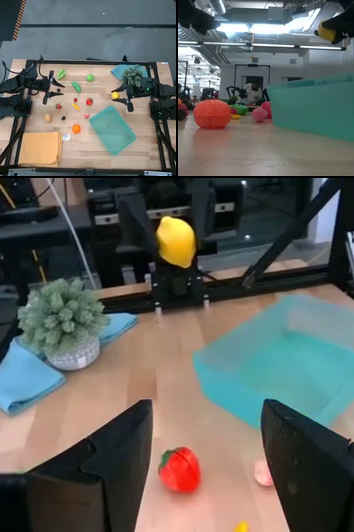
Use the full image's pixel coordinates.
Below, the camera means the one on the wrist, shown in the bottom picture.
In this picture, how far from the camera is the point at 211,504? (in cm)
about 33.5 cm
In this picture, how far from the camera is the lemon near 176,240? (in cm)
about 33.7 cm
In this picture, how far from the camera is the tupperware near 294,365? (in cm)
about 50.6 cm
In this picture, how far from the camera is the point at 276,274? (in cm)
about 76.2 cm
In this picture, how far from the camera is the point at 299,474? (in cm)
about 7.9 cm
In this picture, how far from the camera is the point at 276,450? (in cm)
about 9.3 cm
